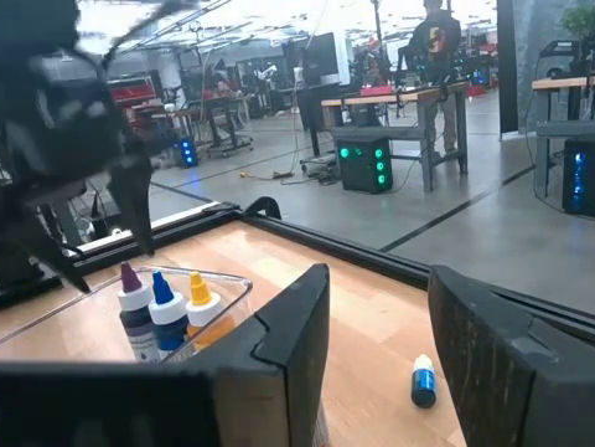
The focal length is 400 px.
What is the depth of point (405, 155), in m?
3.694
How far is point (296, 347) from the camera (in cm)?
6.5
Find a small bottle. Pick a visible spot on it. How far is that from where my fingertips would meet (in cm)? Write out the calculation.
Where the fingertips would meet: pixel (376, 289), depth ≈ 10.9 cm
Small bottle: pixel (206, 306), depth ≈ 30.3 cm
Ahead = object depth − fingertip depth = 30.3 − 10.9 = 19.4 cm
Right of the fingertips ≈ -11.1 cm
Down from the fingertips ≈ 4.6 cm
Straight-line distance = √(ahead² + right² + down²) = √(19.4² + (-11.1)² + 4.6²) = 22.8 cm
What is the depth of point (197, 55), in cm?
488.1
